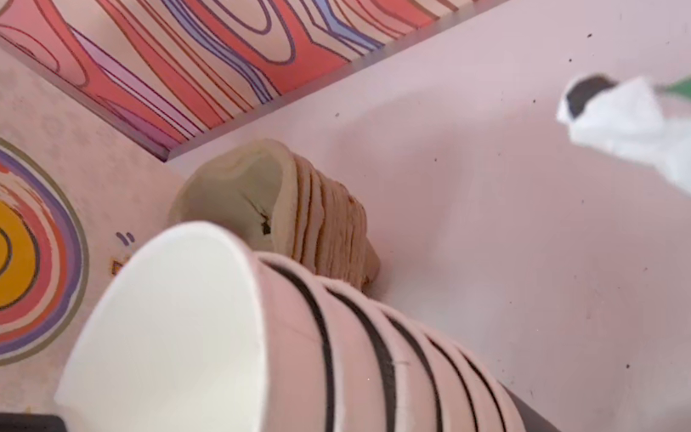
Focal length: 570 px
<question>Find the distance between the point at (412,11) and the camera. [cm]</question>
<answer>approximately 51.4 cm</answer>
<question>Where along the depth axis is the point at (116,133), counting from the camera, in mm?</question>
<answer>approximately 401 mm</answer>
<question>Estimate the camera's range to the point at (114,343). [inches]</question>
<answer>approximately 6.7 in</answer>
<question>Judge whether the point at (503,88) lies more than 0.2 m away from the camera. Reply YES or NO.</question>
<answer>YES</answer>
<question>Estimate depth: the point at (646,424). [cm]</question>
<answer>approximately 22.8 cm</answer>
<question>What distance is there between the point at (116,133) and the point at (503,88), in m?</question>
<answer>approximately 0.253 m</answer>
